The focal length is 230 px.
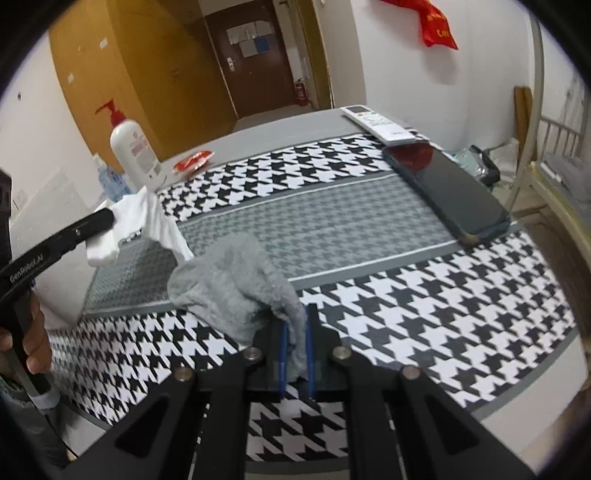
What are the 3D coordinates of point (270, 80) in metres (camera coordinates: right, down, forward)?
(-0.406, -2.675, 2.790)

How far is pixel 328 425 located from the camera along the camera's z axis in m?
0.10

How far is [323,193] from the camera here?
22.5 centimetres

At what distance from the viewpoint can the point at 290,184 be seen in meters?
0.25

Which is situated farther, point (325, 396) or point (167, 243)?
point (167, 243)

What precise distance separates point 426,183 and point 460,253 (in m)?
0.08

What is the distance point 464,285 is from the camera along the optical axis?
0.425 feet

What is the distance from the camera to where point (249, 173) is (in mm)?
288

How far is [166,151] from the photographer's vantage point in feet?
4.00

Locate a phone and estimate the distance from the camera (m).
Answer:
(450, 192), 0.174 m

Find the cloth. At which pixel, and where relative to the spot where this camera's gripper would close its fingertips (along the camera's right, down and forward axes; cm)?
(237, 286), offset (-3.9, -1.4, 1.1)

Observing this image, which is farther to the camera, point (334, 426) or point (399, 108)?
point (399, 108)

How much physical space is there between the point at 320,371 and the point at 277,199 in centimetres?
19.2

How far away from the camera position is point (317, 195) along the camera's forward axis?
0.22 metres

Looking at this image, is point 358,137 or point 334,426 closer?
point 334,426

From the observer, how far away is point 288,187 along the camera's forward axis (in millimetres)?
245

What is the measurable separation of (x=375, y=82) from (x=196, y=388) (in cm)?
134.2

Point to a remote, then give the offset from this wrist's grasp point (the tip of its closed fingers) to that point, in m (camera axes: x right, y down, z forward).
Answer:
(376, 122), offset (0.120, -0.230, 0.156)

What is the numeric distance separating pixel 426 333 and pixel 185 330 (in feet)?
0.57

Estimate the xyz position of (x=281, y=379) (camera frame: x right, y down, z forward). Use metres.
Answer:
(-0.005, 0.044, 0.068)

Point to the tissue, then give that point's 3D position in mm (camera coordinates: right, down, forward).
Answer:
(143,222), at (-115, -22, 142)
